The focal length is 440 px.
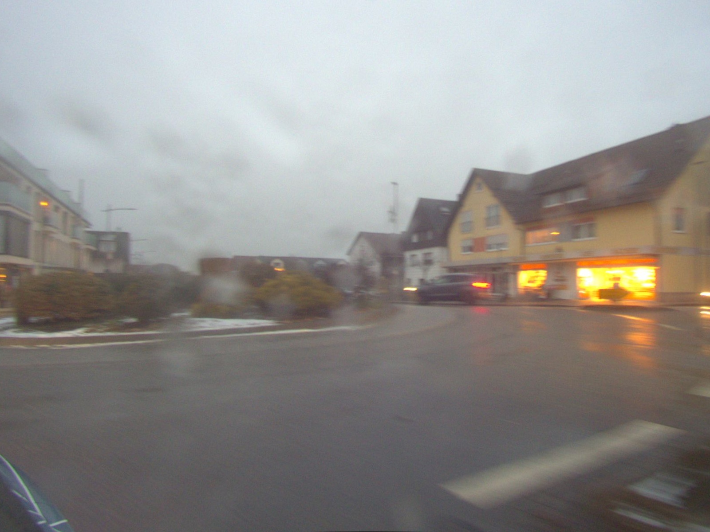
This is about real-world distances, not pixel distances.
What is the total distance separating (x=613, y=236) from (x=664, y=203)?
3716 millimetres

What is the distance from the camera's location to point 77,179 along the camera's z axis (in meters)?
52.4

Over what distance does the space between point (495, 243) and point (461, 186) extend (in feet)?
23.2

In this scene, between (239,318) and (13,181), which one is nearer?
(239,318)

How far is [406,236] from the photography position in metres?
58.4

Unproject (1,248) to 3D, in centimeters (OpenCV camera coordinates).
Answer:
(-2216, -106, 2876)

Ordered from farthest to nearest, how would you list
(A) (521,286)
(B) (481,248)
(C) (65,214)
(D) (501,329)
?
(C) (65,214) → (B) (481,248) → (A) (521,286) → (D) (501,329)

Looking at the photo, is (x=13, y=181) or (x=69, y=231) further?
(x=69, y=231)

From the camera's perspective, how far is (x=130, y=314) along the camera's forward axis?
10.7 m

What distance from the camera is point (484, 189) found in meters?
41.7

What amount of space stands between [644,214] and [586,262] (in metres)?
5.18

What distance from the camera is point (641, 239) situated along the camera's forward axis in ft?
87.6

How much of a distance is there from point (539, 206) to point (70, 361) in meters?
35.2

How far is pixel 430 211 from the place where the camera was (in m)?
54.9

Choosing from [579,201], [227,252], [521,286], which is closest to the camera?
[227,252]

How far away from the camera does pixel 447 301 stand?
23.4m

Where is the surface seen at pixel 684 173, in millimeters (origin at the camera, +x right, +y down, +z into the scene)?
(20335, -5548, 26388)

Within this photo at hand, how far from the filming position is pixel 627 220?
27.6 meters

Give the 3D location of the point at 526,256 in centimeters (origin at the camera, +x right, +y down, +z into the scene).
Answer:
(1421, -81, 3587)

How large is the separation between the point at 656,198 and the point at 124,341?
28671mm

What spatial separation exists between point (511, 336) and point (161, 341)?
25.3 ft

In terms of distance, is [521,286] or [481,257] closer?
[521,286]

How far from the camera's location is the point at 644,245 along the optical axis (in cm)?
2528
